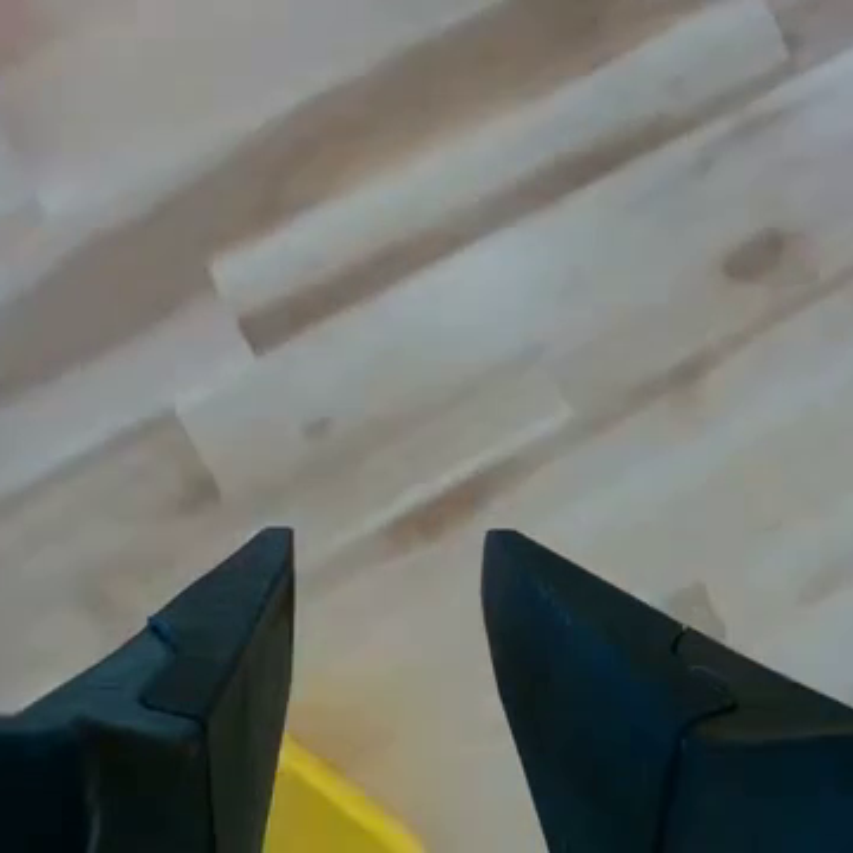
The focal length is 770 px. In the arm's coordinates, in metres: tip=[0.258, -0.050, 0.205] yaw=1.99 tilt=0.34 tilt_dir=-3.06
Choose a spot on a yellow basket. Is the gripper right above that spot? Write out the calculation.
Yellow basket: at (330, 818)
Spot straight below the gripper: (298, 465)
Offset right in the picture ≈ 0.013 m
Offset up in the picture ≈ -0.153 m
Picture right, in the arm's axes = (cos(yaw), sin(yaw)) = (cos(1.99), sin(1.99)) = (-0.407, 0.913)
Picture up, in the arm's axes = (-sin(yaw), cos(yaw)) = (-0.913, -0.407)
Move = offset right × picture right + offset up × picture up = 0.013 × (-0.407, 0.913) + (-0.153) × (-0.913, -0.407) = (0.134, 0.074) m
Goal = tip + move = (0.258, -0.050) + (0.134, 0.074) = (0.392, 0.024) m
Length of the move = √(0.134² + 0.074²) = 0.153 m
Lined up (within 0.02 m)? 0.153 ≥ 0.02, so no
